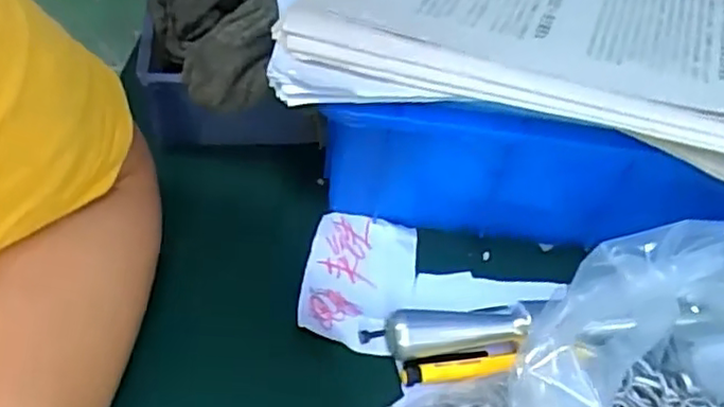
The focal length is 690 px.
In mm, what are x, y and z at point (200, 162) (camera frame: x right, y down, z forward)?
(-88, -22, 377)

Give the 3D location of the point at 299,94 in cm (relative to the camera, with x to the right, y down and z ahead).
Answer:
(-2.6, -4.5, 28.7)

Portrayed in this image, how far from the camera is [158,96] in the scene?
1.163ft

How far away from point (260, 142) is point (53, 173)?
16.4 centimetres

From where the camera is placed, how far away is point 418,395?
0.298m

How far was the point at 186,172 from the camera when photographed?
0.370 meters

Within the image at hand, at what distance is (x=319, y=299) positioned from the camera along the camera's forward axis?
0.325m

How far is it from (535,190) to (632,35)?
8.4cm

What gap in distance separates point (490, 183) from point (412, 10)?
0.092 metres

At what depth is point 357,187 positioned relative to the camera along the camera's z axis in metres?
0.340

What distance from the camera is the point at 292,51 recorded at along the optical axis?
29.8cm

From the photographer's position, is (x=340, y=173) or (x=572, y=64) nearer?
(x=572, y=64)

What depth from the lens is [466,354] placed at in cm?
30.8

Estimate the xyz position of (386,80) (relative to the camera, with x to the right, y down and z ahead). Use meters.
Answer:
(0.010, -0.052, 0.289)

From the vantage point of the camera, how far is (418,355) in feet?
0.988

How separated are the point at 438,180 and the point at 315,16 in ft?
0.321

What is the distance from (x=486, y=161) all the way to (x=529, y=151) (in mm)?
22

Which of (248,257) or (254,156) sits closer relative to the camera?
(248,257)

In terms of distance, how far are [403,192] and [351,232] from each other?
0.109 feet

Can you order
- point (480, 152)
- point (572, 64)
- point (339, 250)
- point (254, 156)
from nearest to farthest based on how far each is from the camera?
point (572, 64) < point (480, 152) < point (339, 250) < point (254, 156)

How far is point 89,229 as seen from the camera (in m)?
0.262

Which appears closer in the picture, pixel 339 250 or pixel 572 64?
pixel 572 64

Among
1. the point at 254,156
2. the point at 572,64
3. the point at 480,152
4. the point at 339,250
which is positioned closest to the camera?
the point at 572,64
